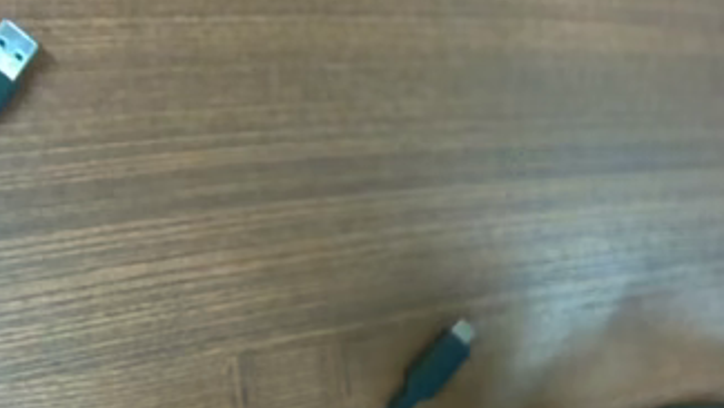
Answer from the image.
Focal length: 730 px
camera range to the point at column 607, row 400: 0.282 m
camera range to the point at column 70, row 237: 0.215 m
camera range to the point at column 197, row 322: 0.225 m
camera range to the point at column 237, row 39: 0.250 m
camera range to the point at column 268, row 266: 0.238 m
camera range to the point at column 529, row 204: 0.285 m
